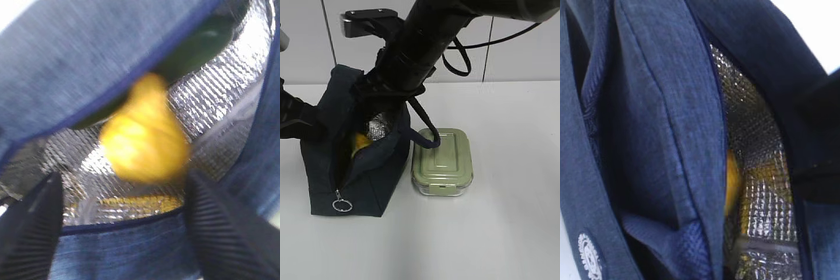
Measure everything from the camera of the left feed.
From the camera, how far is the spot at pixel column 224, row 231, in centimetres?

The spot at pixel column 224, row 231 sits about 8.3 centimetres away.

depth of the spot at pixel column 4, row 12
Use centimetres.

It's roughly 33.1 centimetres from the lens.

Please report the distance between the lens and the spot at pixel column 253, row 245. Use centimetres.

Depth: 7.1 centimetres.

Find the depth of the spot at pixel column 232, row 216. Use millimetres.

Close to 85 millimetres.

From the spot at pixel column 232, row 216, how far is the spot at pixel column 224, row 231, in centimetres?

It comes to 0.5 centimetres.

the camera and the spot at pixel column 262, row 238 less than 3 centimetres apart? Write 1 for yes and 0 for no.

0

